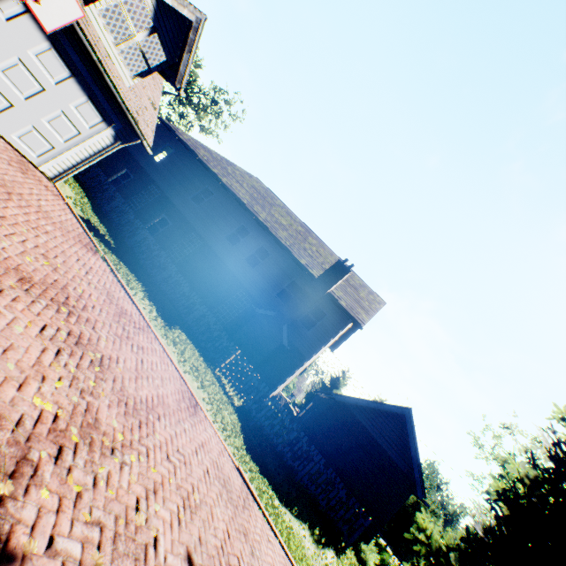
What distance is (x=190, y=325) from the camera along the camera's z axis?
13.0m

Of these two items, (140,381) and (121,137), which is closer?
(140,381)

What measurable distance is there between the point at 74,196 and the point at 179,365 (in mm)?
8032

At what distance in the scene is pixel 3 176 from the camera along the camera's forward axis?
6379mm

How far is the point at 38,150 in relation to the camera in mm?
8930

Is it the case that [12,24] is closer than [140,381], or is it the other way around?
[140,381]

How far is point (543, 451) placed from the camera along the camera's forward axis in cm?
1009

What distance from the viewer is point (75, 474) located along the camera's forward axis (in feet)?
9.39

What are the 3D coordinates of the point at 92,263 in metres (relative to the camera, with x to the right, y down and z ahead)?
(-5.22, -0.54, 7.75)

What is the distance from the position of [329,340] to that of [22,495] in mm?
14027

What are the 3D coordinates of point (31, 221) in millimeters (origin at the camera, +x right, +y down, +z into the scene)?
(-5345, -1306, 6012)

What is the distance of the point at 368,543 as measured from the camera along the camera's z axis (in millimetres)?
12469

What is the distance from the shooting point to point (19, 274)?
4.27 metres

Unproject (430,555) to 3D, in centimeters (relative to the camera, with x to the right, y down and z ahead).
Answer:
(464, 860, 892)

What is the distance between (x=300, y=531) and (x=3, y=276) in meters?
10.4

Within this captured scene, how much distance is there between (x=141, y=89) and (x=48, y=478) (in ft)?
39.9

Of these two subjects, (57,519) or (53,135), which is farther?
(53,135)

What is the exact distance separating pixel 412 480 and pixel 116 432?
14.5 m

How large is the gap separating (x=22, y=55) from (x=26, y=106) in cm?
128

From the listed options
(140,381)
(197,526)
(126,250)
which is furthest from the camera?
(126,250)

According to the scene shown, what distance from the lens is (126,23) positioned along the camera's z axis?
41.9ft

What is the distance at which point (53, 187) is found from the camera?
9.58 m

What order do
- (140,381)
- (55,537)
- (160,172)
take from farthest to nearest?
(160,172)
(140,381)
(55,537)
